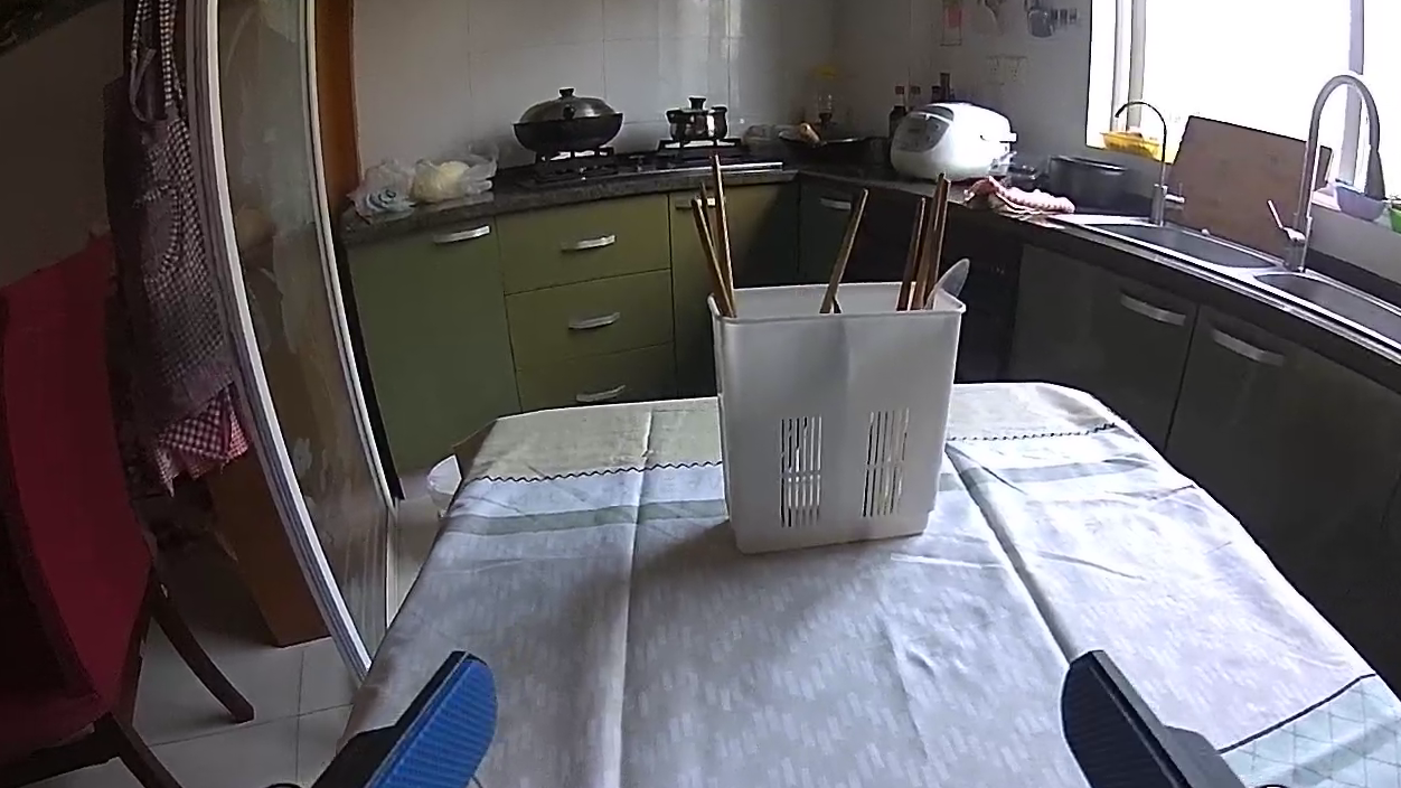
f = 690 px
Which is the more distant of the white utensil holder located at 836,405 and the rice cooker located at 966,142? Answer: The rice cooker.
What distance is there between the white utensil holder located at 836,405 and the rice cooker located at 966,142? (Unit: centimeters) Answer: Roughly 146.8 centimeters.
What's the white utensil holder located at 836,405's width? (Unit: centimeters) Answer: Roughly 13.7 centimeters.
